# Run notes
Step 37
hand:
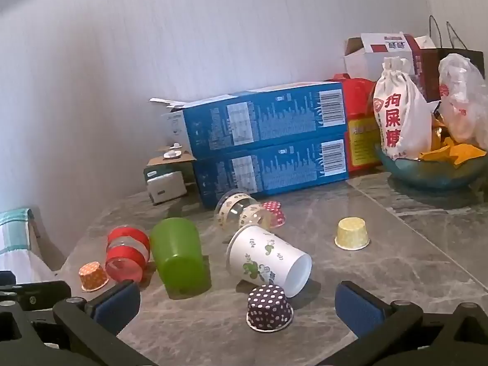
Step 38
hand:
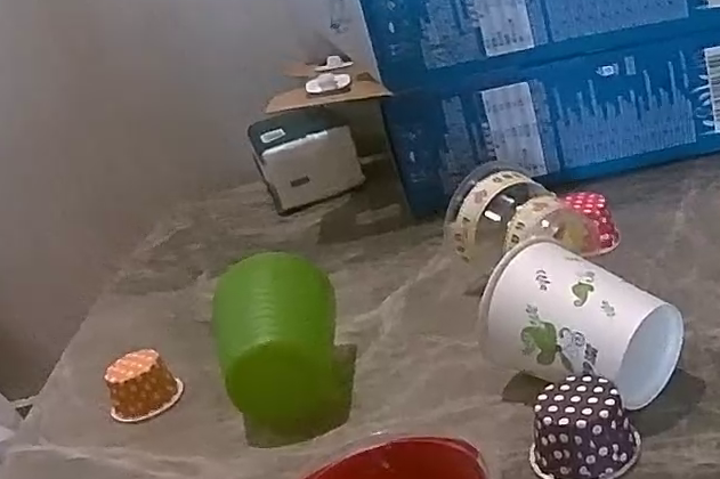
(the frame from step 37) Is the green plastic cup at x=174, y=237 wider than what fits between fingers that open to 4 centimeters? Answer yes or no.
Yes
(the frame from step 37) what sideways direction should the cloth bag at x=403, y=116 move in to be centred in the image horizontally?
left
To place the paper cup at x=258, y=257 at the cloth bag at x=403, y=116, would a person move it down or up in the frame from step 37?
up
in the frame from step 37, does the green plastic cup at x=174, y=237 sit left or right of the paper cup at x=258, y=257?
left
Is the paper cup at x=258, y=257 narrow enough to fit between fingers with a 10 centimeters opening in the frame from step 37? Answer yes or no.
Yes
